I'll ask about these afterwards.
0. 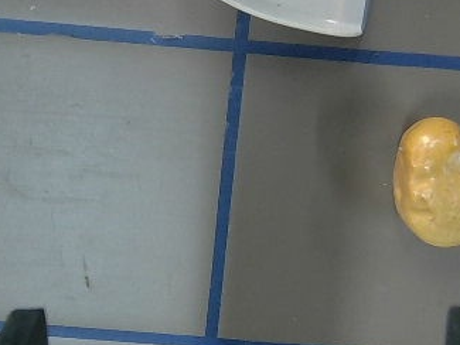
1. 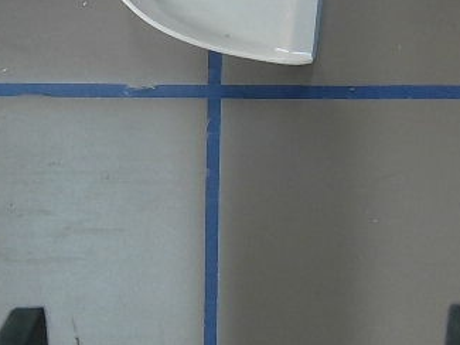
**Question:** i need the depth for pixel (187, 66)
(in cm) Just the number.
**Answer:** 47.5

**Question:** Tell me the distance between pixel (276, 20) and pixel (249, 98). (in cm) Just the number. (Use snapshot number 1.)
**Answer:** 5.8

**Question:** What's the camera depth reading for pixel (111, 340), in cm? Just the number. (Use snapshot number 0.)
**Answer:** 52.7

